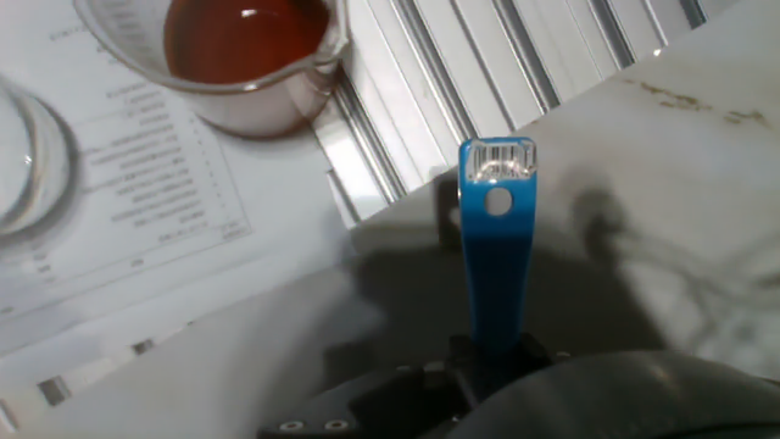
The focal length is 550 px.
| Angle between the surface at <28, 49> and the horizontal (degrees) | 1 |
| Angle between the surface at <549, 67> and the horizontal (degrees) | 0 |
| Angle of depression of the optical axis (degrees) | 84 |
